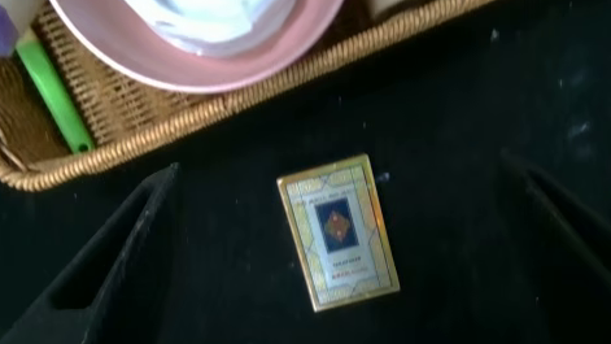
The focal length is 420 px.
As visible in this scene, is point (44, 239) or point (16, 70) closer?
point (16, 70)

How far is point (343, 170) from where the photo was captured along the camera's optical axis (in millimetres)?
276

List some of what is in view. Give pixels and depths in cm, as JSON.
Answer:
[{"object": "card box", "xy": [339, 233], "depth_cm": 28.1}]

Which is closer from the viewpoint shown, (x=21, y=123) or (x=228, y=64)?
(x=228, y=64)

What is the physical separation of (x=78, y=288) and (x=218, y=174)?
0.21 m

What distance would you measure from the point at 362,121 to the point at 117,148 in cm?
15.5

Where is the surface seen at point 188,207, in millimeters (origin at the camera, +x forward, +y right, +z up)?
(293, -82, -25)

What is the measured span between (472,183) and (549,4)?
127 mm

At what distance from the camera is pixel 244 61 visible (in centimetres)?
22.1

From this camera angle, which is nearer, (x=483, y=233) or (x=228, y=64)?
(x=228, y=64)

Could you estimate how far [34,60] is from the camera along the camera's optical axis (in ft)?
0.84

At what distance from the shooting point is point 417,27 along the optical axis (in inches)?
8.58

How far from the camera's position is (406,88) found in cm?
28.4

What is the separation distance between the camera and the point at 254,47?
221 millimetres

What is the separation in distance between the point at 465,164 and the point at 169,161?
204mm

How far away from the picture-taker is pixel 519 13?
278 mm

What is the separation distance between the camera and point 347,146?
0.947ft

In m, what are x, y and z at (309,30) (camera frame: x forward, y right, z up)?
(0.207, 0.002, 0.069)
